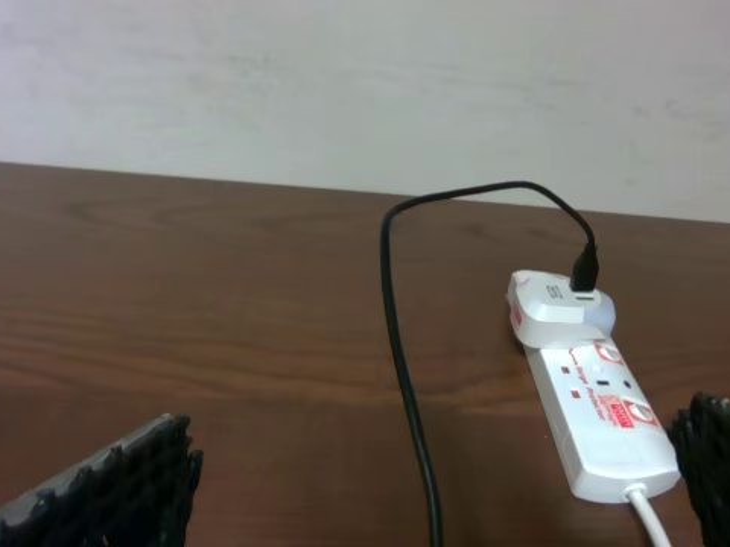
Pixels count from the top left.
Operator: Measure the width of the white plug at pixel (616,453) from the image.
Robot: 2.5in.
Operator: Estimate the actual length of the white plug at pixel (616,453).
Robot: 6.2in.
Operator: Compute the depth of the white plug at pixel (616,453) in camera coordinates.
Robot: 10.6in.
